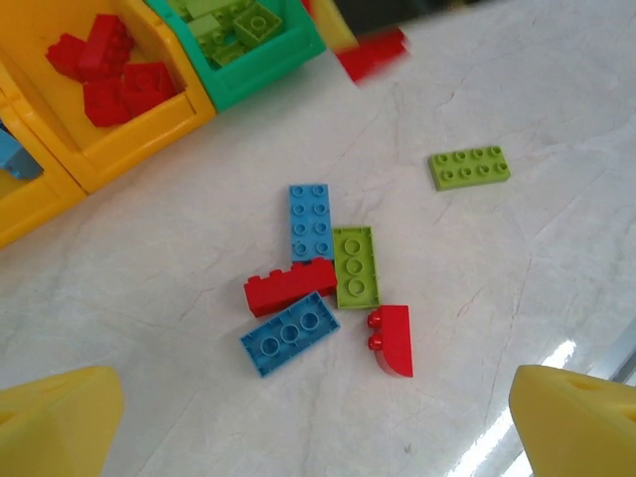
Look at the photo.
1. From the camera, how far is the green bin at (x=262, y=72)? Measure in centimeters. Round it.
33 cm
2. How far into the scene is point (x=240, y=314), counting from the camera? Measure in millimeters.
295 mm
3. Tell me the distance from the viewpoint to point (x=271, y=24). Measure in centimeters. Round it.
36 cm
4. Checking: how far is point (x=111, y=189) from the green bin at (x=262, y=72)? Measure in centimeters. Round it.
16 cm
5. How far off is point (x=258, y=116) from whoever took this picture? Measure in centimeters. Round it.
36 cm
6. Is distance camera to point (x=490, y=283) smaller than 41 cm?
yes
